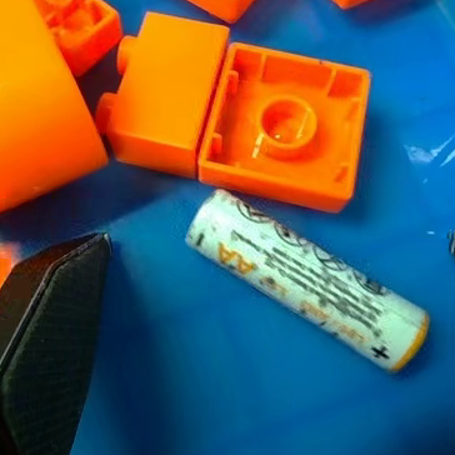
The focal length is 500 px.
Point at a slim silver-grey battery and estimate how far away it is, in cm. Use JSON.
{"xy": [365, 315], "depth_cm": 9.3}
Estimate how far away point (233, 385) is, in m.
0.098
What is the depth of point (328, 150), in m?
0.106
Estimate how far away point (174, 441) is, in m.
0.093
